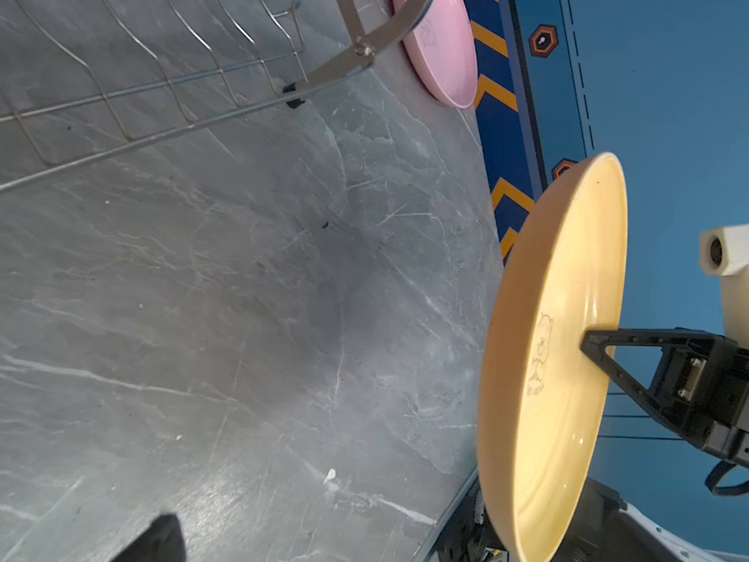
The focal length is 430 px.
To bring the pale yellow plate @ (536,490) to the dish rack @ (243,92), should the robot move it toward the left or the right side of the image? left
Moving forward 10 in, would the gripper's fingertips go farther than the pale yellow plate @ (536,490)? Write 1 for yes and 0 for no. 1
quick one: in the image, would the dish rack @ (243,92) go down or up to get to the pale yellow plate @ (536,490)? down
